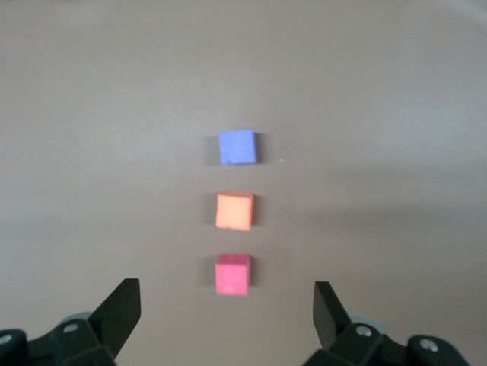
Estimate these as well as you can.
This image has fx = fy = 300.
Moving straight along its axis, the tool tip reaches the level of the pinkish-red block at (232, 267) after 38.8 cm.
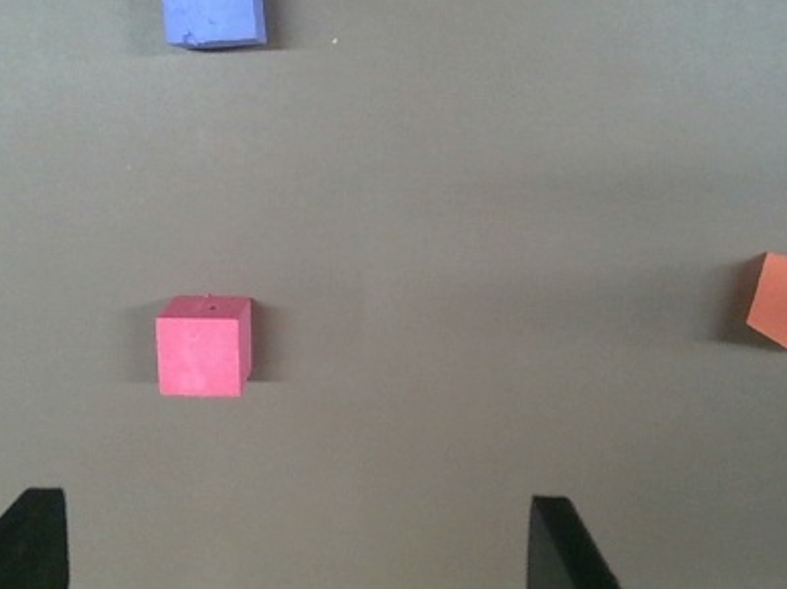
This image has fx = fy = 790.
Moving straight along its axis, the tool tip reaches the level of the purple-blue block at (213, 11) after 37.3 cm.
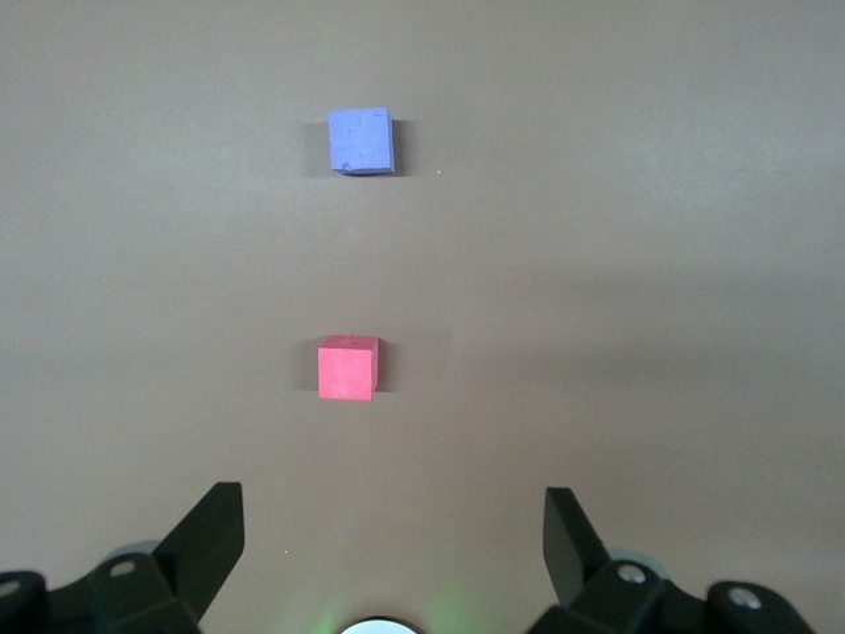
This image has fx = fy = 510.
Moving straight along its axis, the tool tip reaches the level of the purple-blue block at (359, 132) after 37.4 cm.
